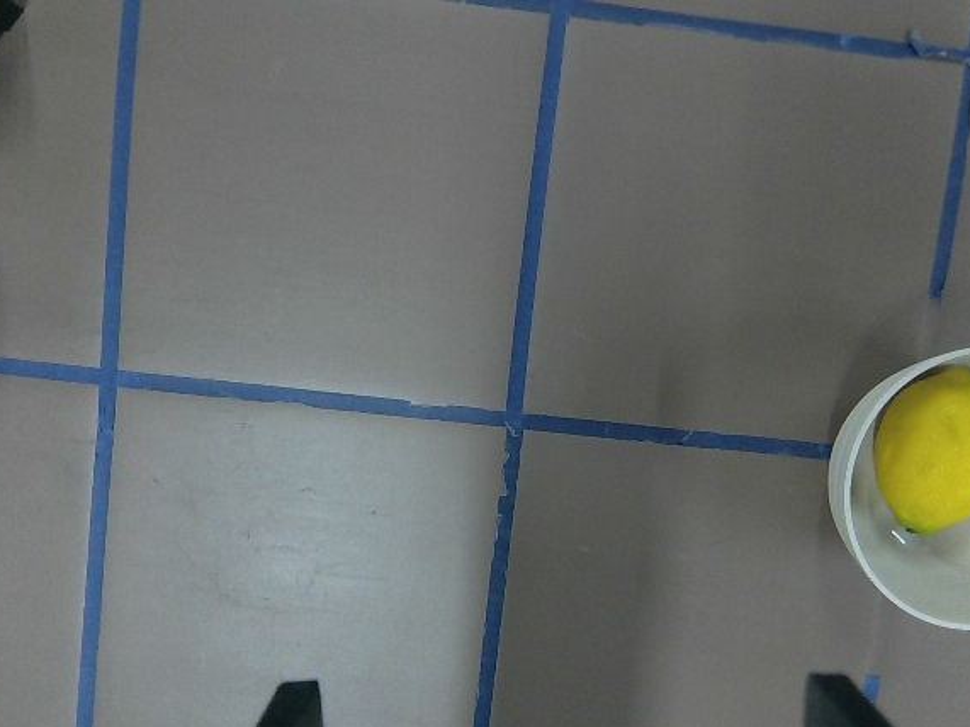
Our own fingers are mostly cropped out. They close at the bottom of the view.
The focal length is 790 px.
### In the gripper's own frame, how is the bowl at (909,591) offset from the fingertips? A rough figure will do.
Go 0.21 m right, 0.07 m down and 0.27 m forward.

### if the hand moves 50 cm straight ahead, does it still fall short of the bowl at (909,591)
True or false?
False.

